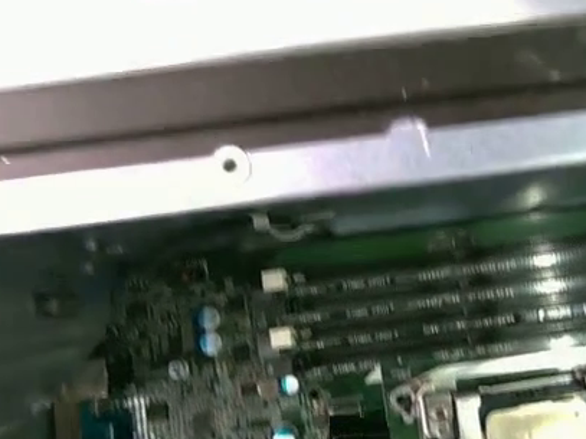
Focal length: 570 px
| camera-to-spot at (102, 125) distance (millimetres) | 75 |
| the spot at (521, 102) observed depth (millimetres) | 72 |
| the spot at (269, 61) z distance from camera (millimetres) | 74 |
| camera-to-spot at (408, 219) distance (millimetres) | 217 |
